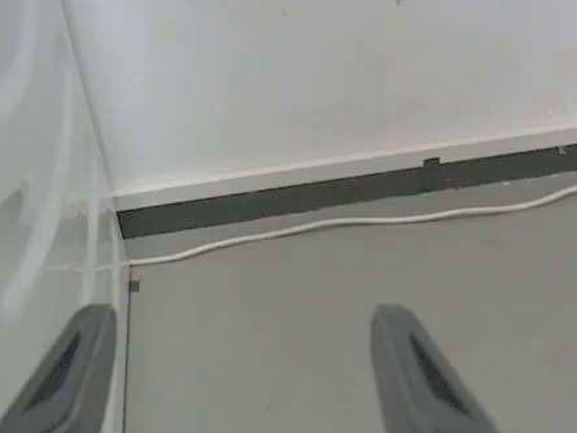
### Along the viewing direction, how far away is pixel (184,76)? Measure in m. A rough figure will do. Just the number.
0.72

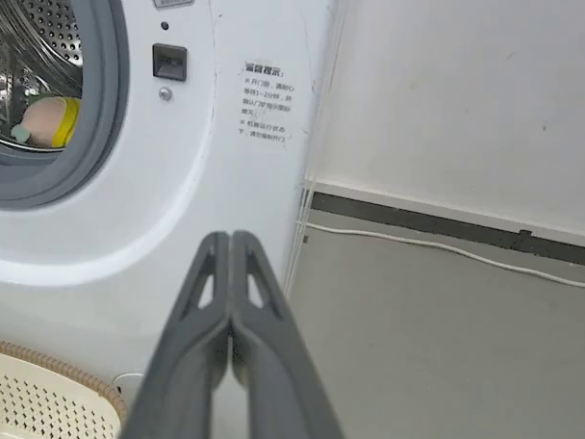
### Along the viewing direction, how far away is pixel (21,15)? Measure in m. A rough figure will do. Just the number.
0.58

